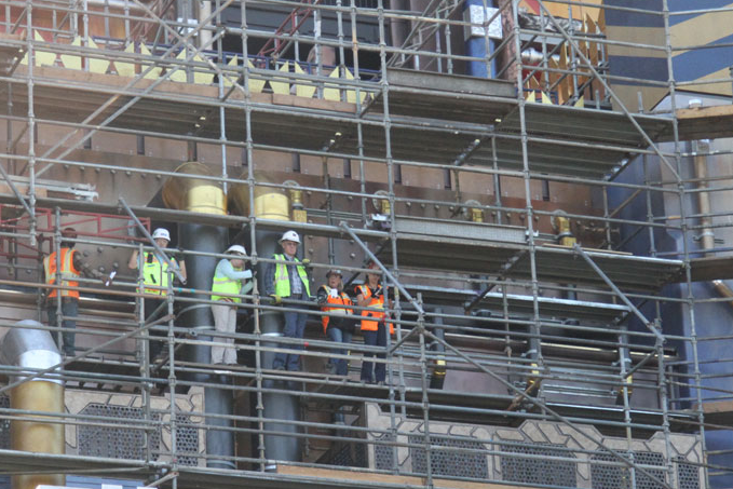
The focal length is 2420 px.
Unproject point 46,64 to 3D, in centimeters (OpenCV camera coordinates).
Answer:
(-463, -261, 3505)

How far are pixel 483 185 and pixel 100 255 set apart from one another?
691 cm

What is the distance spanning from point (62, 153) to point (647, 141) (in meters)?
9.00

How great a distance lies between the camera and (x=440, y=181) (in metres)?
38.2

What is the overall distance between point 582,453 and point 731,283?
15.3 feet

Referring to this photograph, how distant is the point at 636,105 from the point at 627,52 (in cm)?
122

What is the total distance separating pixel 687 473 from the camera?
34520 millimetres

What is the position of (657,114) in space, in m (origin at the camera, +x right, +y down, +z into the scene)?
(4.43, -1.97, 36.82)

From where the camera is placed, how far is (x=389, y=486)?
3198 cm

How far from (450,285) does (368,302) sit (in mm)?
3591

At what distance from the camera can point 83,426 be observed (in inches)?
1229

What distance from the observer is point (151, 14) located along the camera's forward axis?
35.4 m

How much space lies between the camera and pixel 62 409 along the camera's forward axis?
3084 cm

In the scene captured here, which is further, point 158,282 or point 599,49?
point 599,49

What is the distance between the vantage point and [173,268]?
32.5 meters

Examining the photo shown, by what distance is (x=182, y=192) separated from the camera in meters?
33.8

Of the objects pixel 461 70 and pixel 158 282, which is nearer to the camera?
pixel 158 282

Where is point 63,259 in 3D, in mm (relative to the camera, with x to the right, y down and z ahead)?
(-4090, 204, 32619)

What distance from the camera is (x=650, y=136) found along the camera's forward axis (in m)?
36.9

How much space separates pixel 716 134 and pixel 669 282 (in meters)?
2.44

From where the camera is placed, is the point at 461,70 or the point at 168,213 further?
the point at 461,70
